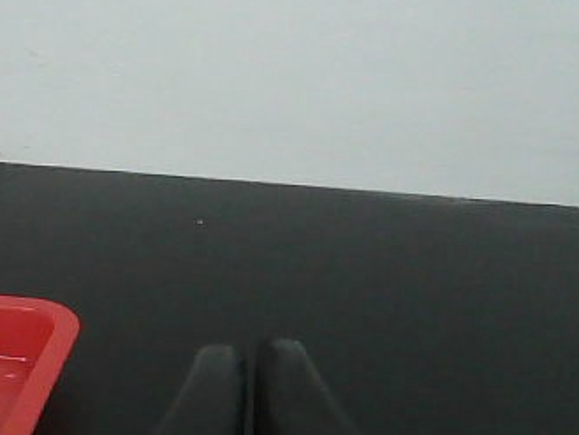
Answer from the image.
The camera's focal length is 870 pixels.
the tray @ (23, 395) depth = 16.6in
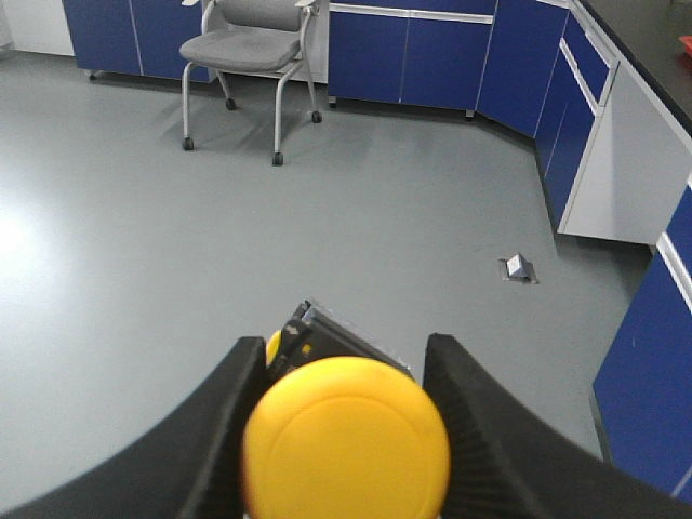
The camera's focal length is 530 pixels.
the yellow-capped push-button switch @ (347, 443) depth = 3.8in
